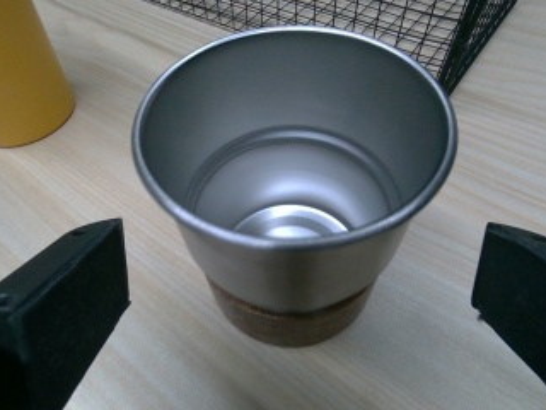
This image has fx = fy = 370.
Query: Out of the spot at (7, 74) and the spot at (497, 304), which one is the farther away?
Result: The spot at (7, 74)
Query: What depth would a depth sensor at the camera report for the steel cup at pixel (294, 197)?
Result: 16.3 cm
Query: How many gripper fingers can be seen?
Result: Two
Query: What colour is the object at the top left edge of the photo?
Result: Yellow
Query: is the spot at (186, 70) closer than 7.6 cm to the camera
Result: No
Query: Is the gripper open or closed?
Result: Open
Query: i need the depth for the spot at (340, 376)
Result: 13.4 cm
